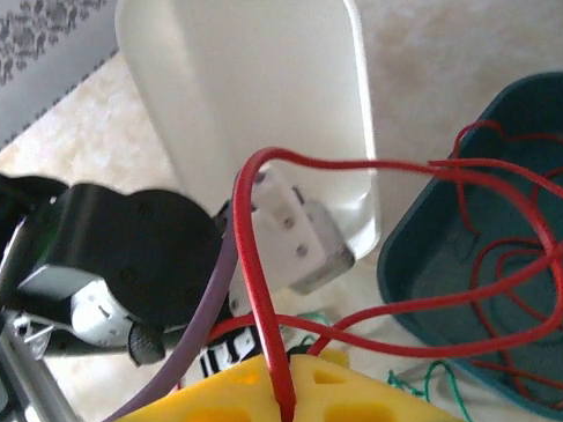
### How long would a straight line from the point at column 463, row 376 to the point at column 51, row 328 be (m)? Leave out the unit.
0.268

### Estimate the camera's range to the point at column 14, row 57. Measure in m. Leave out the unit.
0.638

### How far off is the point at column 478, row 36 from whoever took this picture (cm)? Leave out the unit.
48.3

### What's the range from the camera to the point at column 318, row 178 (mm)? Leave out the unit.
377

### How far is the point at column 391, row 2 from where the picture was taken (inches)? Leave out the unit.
21.7

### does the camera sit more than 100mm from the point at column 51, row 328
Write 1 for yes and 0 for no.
1

